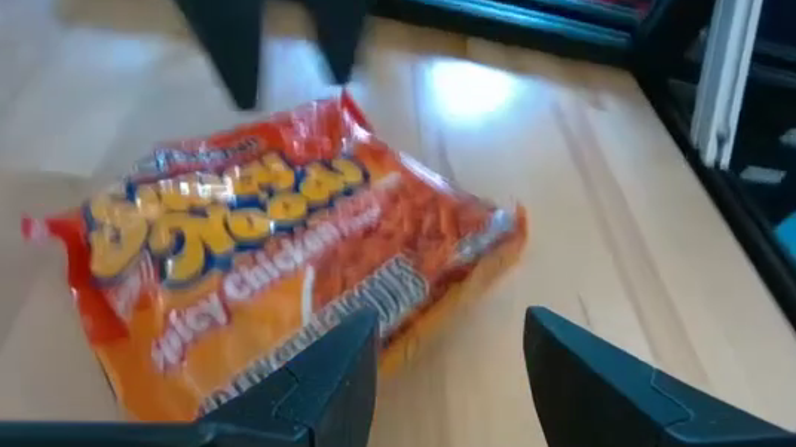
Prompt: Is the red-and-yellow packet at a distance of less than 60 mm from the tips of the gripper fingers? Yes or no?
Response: No.

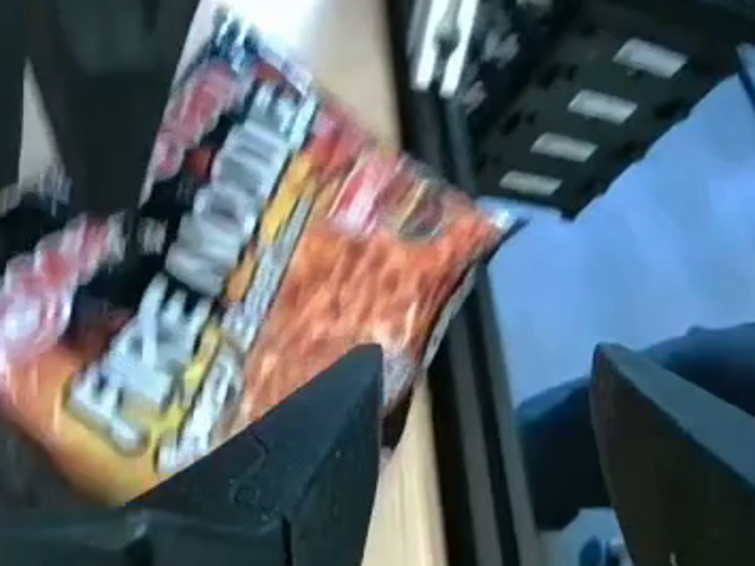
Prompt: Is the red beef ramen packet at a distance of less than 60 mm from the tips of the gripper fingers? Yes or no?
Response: No.

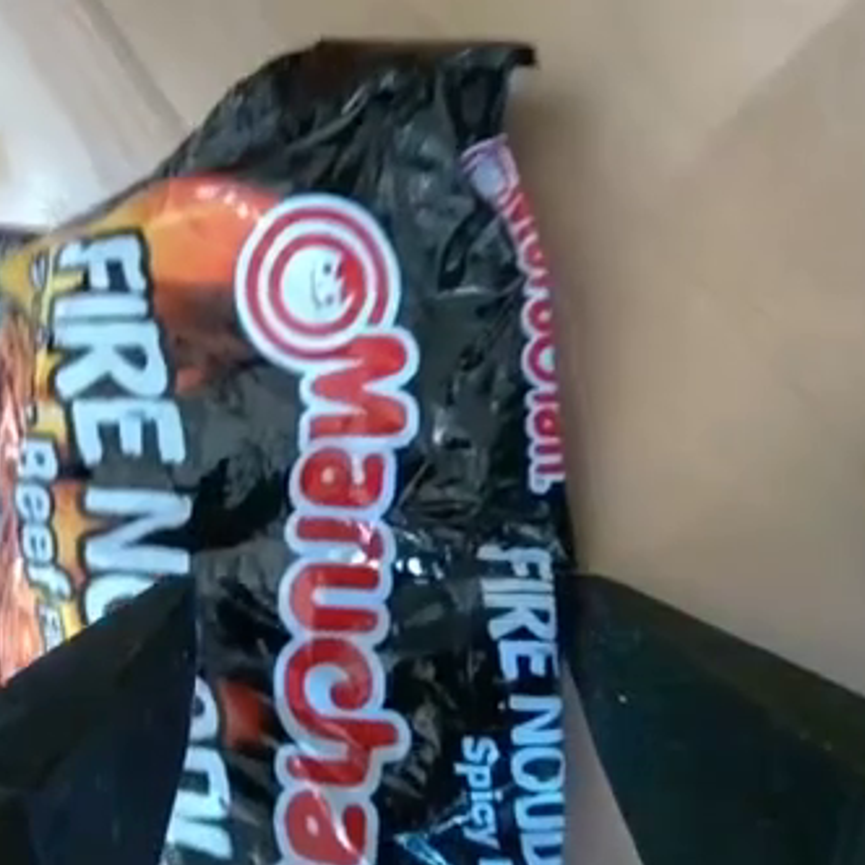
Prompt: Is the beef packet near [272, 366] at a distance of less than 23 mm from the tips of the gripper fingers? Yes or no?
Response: No.

